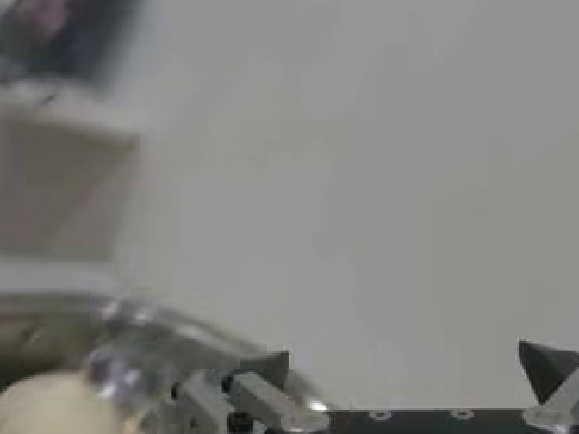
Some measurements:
In this picture, how far from the camera is pixel (464,74)?
About 57.0 centimetres
Find the depth of pixel (252,43).
About 80.5 centimetres
Any idea how far pixel (560,216) is from pixel (0,362)?
About 44.2 centimetres
